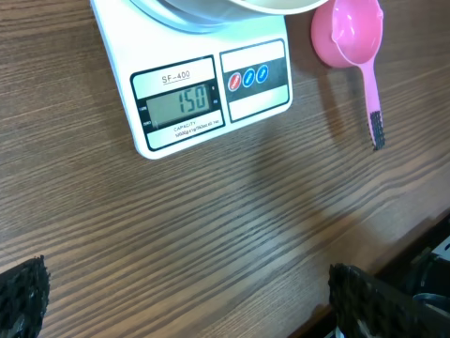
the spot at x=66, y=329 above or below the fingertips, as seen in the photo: below
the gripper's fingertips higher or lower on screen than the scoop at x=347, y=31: lower
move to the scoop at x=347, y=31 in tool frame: right: 6 inches / up: 3 inches / forward: 10 inches
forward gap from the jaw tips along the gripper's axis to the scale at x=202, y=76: 6 inches
